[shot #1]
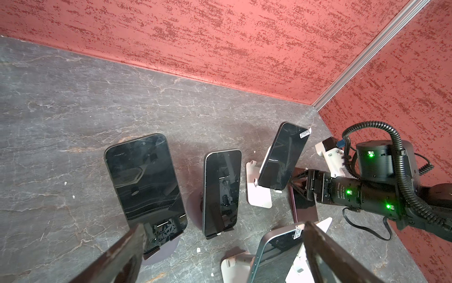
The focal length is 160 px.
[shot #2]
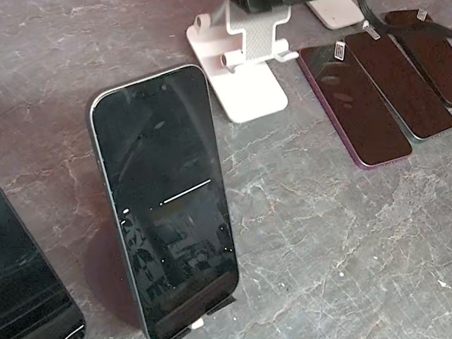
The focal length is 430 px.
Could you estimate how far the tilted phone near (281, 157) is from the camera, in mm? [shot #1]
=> 347
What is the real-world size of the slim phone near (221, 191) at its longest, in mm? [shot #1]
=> 150
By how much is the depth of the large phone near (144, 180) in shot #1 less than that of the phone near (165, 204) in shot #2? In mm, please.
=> 35
